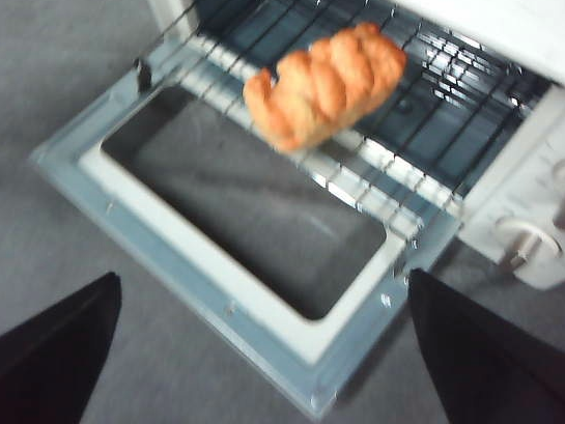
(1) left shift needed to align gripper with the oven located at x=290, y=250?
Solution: nope
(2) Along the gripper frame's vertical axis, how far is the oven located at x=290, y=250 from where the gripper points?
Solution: down 118mm
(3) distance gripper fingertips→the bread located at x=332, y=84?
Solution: around 187mm
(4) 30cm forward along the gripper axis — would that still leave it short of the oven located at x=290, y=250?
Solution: nope
